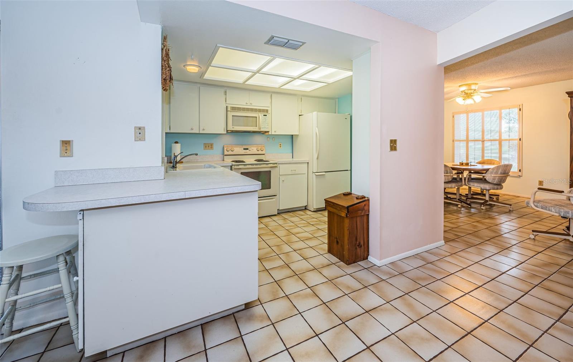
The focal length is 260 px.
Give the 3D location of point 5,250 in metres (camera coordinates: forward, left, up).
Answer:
(1.41, 1.54, -0.38)

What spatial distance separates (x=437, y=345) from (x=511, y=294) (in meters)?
1.02

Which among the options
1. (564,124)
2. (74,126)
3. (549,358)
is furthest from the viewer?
(564,124)

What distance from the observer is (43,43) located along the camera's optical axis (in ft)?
5.53

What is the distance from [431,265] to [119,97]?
311cm

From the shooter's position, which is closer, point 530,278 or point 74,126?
point 74,126

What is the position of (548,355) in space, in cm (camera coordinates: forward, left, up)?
(142, -145, -97)

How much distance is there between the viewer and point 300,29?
2.19 metres

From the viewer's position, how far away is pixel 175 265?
1.54 metres

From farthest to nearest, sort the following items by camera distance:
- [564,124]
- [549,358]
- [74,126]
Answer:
[564,124] > [74,126] > [549,358]

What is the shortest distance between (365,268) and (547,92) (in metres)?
5.74

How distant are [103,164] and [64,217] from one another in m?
0.43

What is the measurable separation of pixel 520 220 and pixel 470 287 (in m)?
2.87

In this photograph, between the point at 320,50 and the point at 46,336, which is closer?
the point at 46,336

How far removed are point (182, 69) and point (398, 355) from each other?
3678 millimetres

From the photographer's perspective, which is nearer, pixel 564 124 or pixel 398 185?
pixel 398 185

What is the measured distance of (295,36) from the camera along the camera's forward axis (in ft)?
7.64

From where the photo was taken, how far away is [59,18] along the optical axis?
5.63ft

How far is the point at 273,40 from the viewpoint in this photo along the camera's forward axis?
2.43 meters

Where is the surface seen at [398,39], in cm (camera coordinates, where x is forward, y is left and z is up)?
(252, -109, 139)

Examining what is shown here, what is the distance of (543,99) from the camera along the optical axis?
203 inches

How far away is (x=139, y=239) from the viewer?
1441 mm

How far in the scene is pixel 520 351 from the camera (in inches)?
57.4
